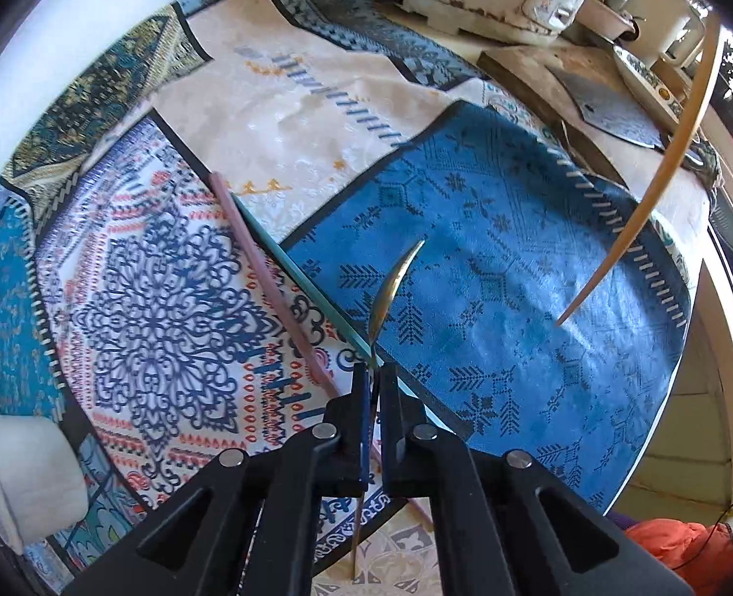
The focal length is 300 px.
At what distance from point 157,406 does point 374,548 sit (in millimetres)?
136

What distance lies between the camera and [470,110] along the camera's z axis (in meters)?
0.175

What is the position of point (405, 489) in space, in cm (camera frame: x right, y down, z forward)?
(0.9, 4.9, 6.5)

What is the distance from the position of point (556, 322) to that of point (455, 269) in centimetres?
6.9

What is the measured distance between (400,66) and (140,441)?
317 millimetres

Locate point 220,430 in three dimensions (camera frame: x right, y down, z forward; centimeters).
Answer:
(-7.3, 6.5, 12.6)

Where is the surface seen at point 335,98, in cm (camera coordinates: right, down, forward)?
(-2.3, -13.6, 17.2)

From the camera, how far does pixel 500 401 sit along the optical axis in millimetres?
137

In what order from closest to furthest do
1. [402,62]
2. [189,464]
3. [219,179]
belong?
[189,464] < [219,179] < [402,62]

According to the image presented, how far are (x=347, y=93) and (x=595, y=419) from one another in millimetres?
271

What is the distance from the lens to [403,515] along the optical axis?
121mm

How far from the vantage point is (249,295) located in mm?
142

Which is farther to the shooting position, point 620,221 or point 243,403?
point 620,221

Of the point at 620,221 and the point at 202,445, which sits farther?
the point at 620,221

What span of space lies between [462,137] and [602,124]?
14.9 cm

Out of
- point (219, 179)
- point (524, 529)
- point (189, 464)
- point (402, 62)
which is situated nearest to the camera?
point (524, 529)

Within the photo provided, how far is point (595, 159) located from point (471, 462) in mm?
240

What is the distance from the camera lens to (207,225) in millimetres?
148

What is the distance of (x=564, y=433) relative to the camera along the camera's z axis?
0.438 feet

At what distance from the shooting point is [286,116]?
16.8 centimetres

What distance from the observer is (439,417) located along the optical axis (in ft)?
0.439

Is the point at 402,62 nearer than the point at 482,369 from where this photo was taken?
No

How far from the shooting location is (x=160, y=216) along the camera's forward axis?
0.147 m
